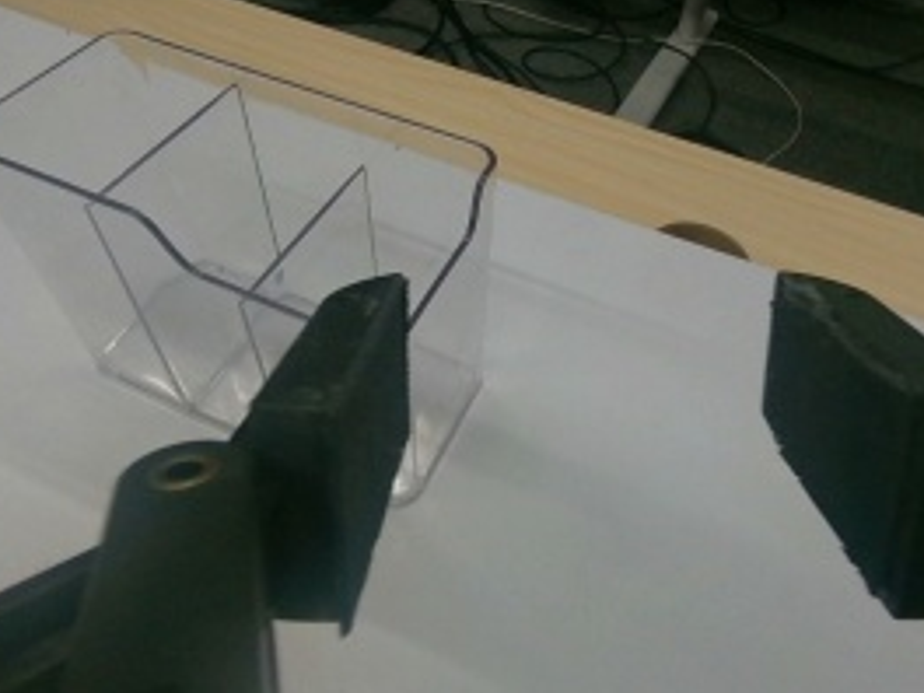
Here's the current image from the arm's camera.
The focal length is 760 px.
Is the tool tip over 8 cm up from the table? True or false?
true
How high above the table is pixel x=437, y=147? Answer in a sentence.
Its height is 9.5 cm.
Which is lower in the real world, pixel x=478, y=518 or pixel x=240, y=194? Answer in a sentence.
It's pixel x=478, y=518.
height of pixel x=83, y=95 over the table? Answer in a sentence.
It's 8.7 cm up.
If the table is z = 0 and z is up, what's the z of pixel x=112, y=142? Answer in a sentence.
Its height is 7.0 cm.
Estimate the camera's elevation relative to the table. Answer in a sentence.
The camera is at 22.7 cm.
